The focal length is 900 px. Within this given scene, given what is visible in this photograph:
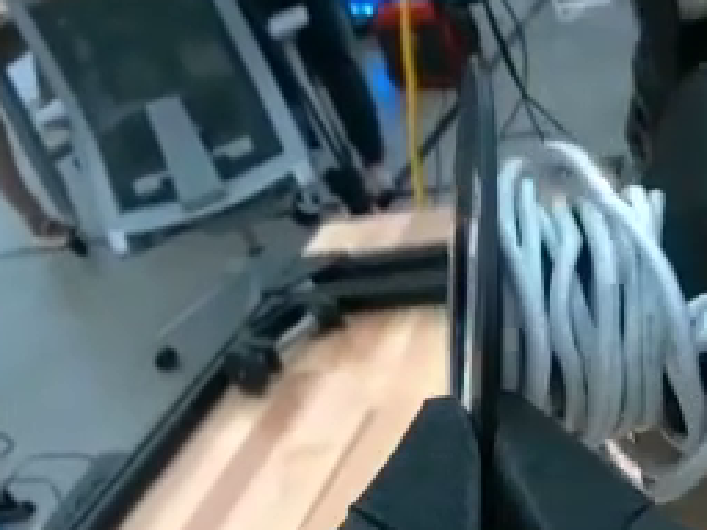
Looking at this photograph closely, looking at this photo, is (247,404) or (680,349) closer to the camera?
(680,349)

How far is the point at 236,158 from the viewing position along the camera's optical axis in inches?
90.25

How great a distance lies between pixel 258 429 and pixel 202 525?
3.89 inches

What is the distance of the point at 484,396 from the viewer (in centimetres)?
9.8

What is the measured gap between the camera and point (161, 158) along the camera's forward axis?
228.2cm

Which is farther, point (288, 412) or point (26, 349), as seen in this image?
point (26, 349)

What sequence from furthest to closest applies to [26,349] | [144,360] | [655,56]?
[26,349] > [144,360] > [655,56]

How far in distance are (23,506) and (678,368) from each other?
226.6 centimetres

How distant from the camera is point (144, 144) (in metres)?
2.273

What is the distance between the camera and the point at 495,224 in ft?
0.386

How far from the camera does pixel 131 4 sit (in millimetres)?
2195

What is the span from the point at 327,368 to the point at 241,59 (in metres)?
1.666

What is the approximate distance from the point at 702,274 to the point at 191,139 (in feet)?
7.238

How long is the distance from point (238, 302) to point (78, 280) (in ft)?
3.407

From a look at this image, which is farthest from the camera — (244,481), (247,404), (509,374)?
(247,404)

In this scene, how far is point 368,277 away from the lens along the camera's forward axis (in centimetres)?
78.9

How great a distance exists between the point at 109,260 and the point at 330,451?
3109 mm

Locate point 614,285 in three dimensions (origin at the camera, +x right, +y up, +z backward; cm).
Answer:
(3.7, -0.3, -12.6)

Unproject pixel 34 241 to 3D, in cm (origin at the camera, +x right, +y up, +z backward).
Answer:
(-139.0, 10.1, -397.8)

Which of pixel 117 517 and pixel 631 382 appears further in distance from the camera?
pixel 117 517

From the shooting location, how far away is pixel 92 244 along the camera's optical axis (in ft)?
12.177

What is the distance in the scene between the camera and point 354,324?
751 millimetres

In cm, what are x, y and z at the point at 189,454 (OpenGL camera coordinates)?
(-12.0, -14.0, -66.3)
